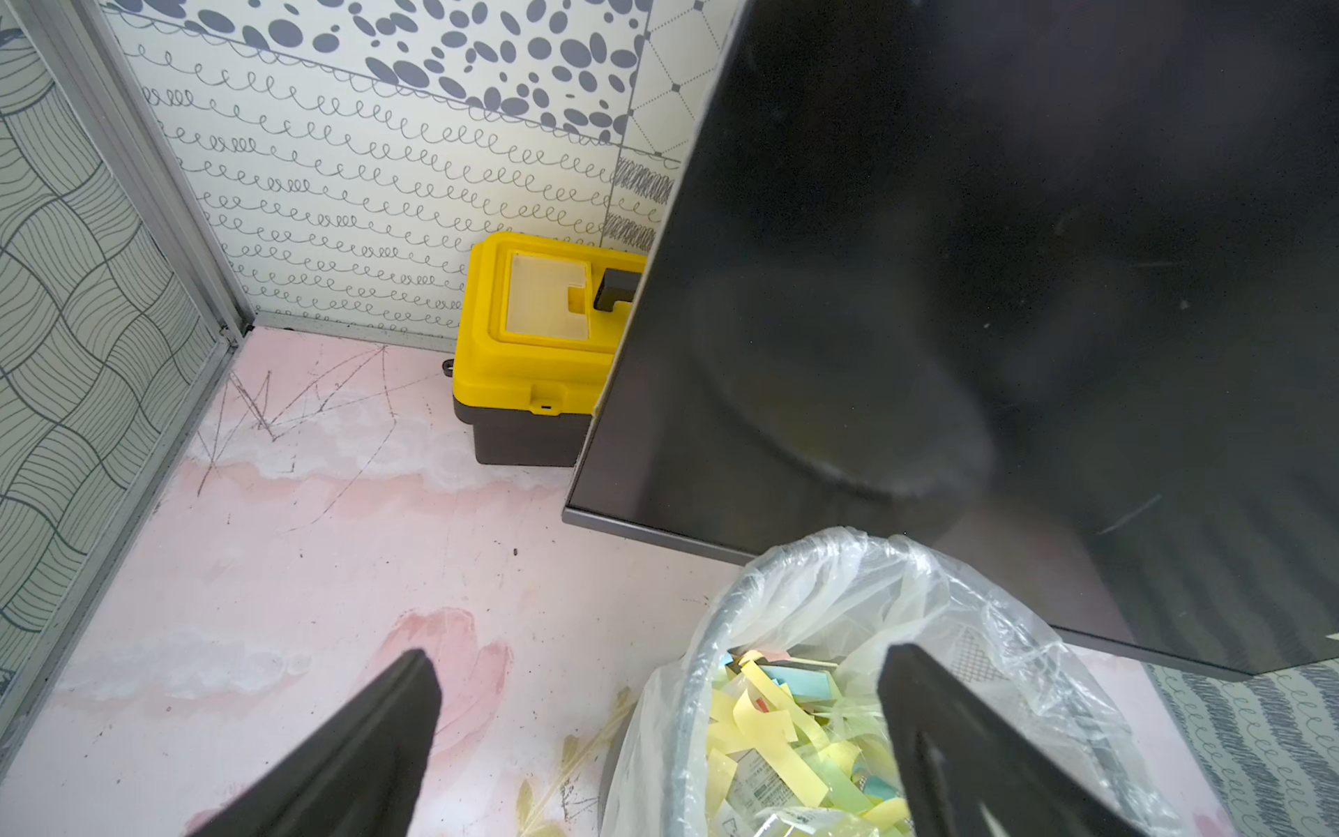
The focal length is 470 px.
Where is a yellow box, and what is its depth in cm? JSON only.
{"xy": [527, 364], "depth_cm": 38.0}
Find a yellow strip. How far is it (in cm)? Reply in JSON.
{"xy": [760, 681], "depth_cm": 35.5}
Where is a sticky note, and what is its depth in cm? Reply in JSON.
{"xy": [760, 725], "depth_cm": 32.7}
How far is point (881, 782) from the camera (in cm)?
32.4
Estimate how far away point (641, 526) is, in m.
0.29
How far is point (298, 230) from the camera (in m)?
0.48
